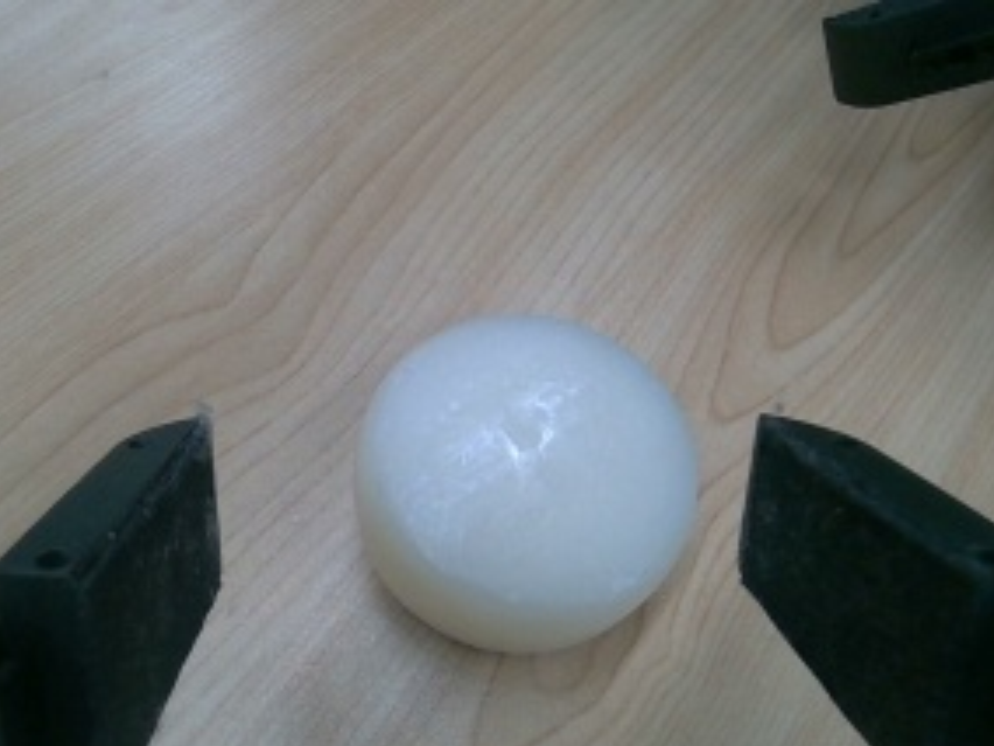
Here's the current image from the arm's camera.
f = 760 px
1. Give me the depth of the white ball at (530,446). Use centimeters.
13.7 centimeters
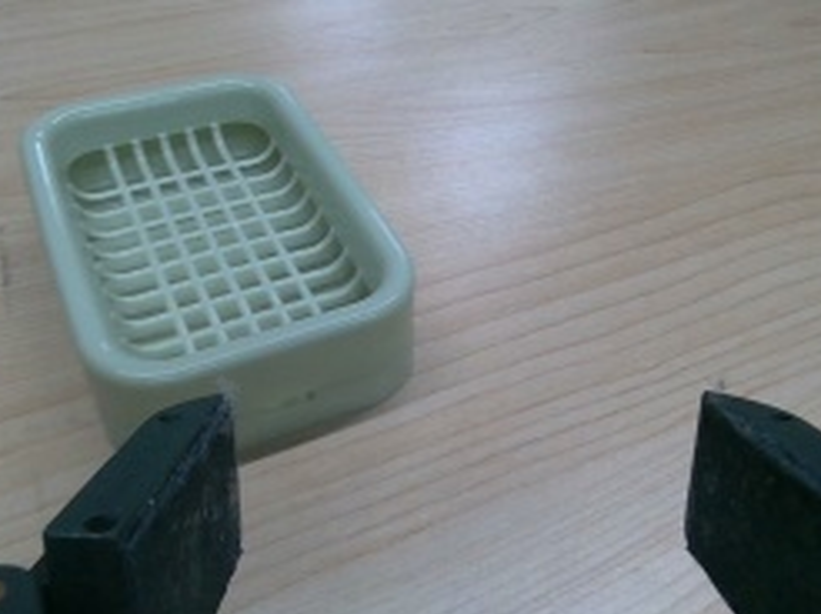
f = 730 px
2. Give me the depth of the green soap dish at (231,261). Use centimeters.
20.8 centimeters
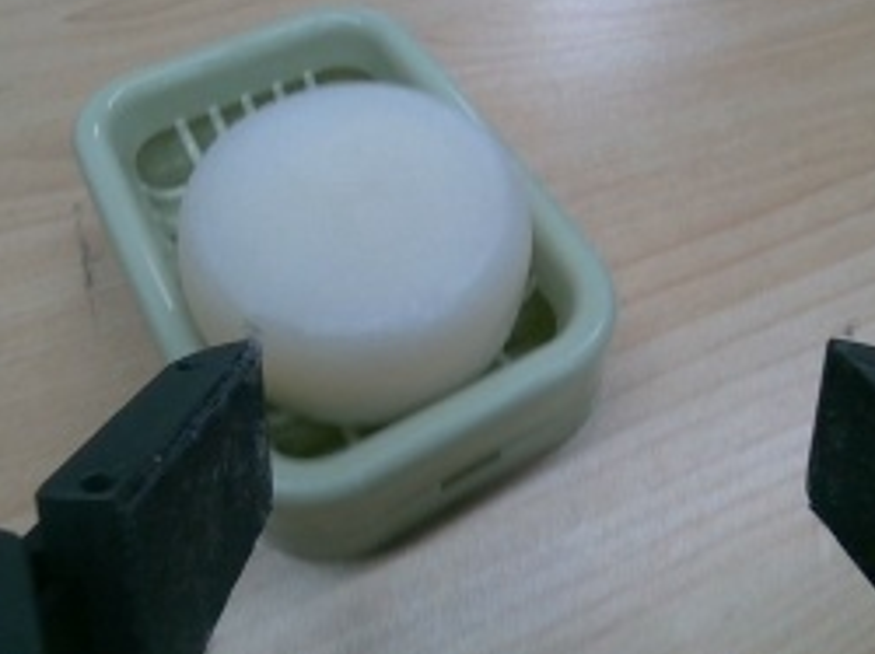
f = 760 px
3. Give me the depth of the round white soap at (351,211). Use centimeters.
13.8 centimeters
